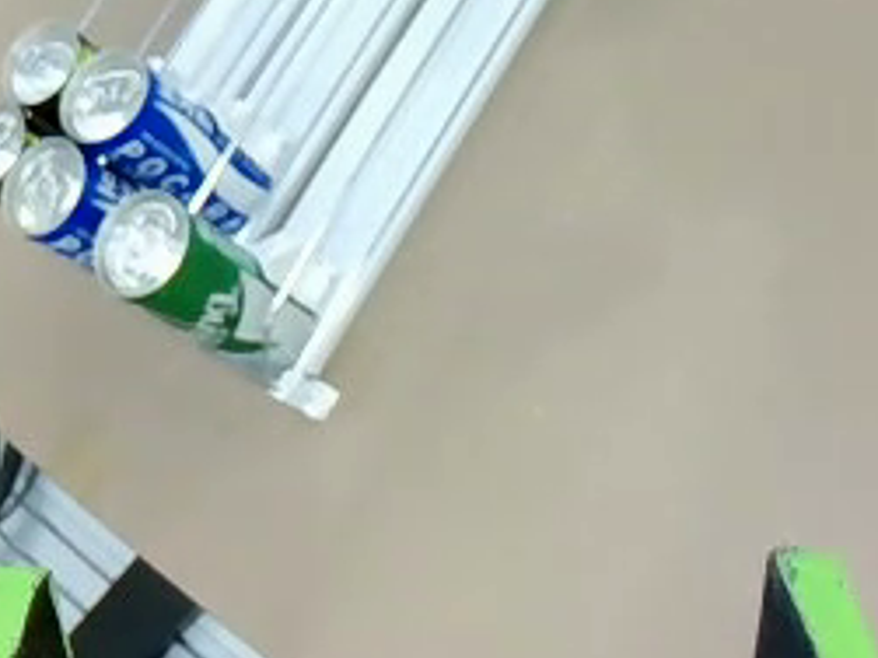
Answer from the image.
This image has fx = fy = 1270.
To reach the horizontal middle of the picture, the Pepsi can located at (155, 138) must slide right.
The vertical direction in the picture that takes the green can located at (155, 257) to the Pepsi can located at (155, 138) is up.
